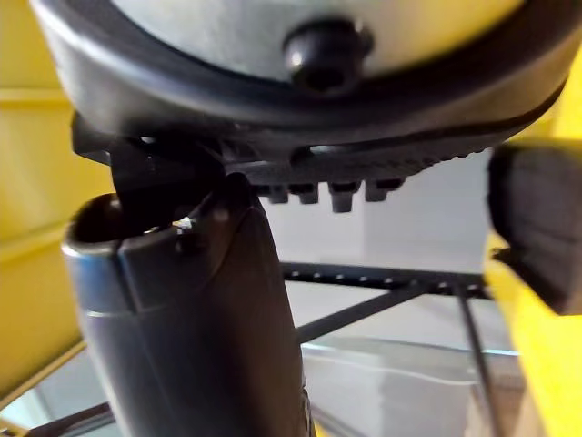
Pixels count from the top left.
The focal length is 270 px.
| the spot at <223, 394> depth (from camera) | 2.3 in. |
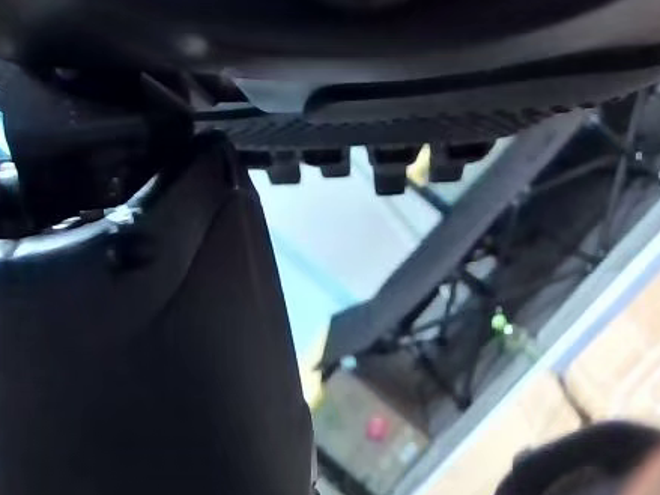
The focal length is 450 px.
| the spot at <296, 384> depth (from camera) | 3.2 in. |
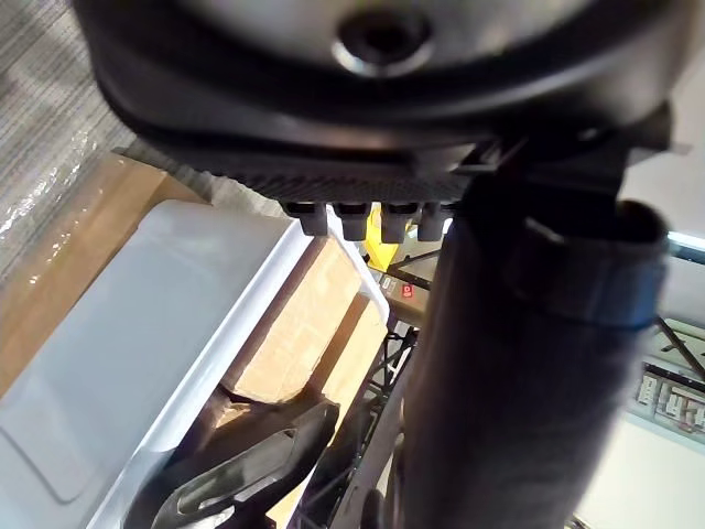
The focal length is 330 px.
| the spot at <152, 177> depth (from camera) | 22.4 in. |
